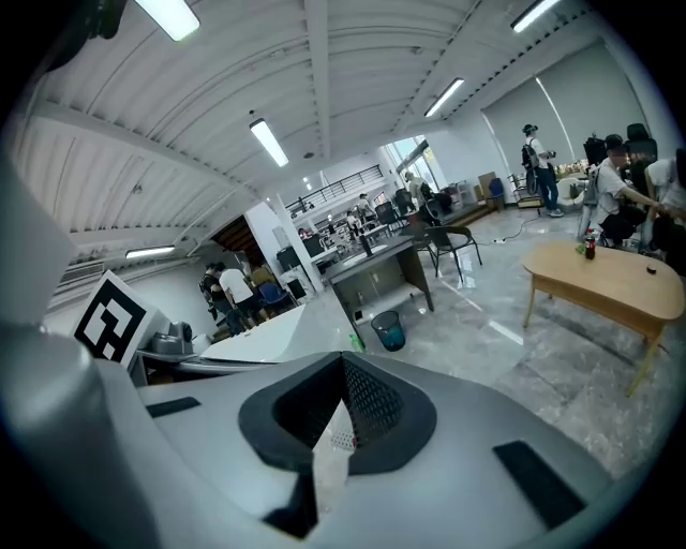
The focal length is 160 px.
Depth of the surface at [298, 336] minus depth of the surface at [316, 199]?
-11.2 feet
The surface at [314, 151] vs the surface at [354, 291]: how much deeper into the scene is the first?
4.0 feet
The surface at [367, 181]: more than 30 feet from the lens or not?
no
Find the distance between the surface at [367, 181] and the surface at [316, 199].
5.5 feet
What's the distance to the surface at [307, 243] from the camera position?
13.3 feet
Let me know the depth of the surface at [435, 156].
12.5 feet
